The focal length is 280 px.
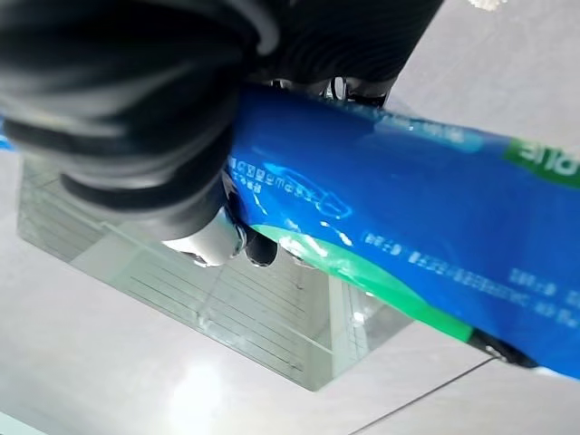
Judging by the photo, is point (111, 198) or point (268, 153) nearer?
point (111, 198)

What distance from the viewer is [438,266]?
0.271ft

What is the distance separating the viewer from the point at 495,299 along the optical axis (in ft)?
0.254

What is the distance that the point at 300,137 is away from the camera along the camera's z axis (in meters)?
0.090

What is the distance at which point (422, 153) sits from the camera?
7.9 centimetres

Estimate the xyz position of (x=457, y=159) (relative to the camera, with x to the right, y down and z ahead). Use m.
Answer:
(0.047, -0.019, 0.076)

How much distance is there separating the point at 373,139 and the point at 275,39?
0.037 meters

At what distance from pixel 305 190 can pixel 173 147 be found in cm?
4.1

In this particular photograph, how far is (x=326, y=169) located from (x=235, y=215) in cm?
4.4

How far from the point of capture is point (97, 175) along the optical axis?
2.48 inches

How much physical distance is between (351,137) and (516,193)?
0.141ft

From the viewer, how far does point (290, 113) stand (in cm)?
9.3

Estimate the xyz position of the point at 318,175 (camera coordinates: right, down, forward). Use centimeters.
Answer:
(1.3, -1.7, 8.7)

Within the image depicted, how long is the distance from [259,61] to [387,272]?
7.2 cm

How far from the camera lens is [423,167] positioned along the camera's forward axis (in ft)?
0.258

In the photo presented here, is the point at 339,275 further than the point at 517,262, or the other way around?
the point at 339,275

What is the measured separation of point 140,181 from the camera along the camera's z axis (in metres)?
0.066

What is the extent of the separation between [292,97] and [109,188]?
64mm

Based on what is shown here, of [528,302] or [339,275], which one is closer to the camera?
[528,302]

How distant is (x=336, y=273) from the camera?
9.7 cm

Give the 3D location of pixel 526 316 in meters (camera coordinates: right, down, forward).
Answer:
(0.065, 0.023, 0.075)
